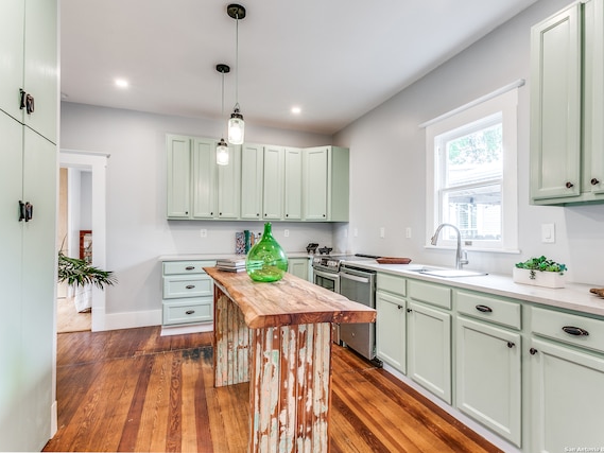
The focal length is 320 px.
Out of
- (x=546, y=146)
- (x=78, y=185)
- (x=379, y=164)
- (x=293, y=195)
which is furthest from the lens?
(x=78, y=185)

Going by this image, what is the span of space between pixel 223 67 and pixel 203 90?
655 mm

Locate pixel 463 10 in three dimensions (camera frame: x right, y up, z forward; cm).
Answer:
(113, 152, 220)

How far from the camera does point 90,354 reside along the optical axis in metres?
3.28

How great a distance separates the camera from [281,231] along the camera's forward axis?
491 centimetres

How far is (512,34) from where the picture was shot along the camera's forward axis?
2274mm

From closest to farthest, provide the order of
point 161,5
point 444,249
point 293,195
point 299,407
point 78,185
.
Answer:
point 299,407 → point 161,5 → point 444,249 → point 293,195 → point 78,185

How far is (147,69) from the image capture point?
10.4 feet

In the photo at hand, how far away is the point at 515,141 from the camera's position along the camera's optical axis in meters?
2.25

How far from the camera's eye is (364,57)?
9.36 ft

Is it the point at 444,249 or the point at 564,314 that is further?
the point at 444,249

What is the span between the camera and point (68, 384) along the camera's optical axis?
2646mm

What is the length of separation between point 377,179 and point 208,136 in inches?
95.1

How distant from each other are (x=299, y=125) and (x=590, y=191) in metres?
3.78

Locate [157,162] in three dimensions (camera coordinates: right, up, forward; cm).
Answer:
(-190, 84, 433)

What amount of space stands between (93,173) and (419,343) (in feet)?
13.6

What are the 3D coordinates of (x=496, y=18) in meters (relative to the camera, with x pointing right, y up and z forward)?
(1.42, 1.52, 2.29)

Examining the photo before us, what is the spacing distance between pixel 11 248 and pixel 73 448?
121 cm

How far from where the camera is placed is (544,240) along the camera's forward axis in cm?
205

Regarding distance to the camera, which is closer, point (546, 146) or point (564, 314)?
point (564, 314)

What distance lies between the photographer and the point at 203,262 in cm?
403

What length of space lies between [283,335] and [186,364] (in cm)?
209

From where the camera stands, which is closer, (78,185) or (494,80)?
(494,80)
